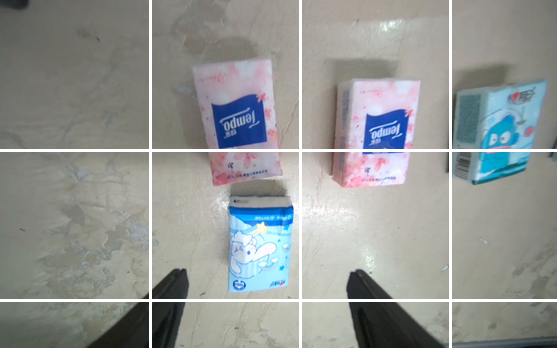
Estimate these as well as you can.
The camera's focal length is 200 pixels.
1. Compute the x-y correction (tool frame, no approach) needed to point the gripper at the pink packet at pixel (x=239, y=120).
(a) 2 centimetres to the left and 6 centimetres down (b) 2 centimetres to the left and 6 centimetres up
b
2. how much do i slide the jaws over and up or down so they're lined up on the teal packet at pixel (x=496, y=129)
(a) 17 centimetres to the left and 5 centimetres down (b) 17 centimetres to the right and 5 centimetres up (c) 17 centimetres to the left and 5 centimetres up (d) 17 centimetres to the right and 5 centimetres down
b
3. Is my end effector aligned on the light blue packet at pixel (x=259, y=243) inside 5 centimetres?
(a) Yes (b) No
a
